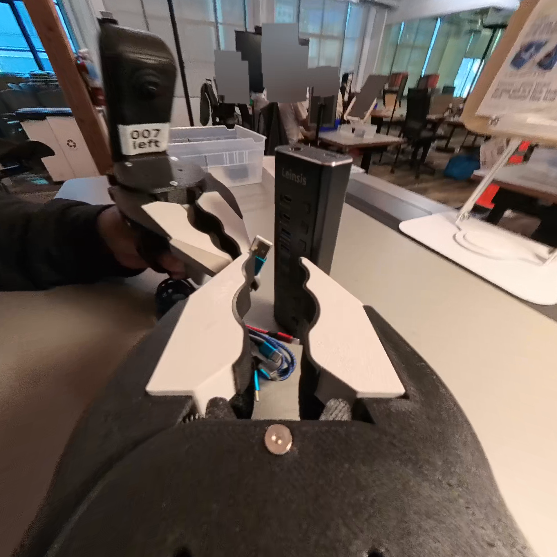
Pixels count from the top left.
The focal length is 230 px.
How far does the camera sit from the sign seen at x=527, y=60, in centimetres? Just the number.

32.2

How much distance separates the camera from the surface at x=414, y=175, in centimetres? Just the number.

366.9

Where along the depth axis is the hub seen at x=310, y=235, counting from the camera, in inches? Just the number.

6.1

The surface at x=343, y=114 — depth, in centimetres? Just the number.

279.6

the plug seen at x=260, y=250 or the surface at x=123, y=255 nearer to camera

plug seen at x=260, y=250

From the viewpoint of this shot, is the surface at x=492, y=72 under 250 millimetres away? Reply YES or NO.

NO.

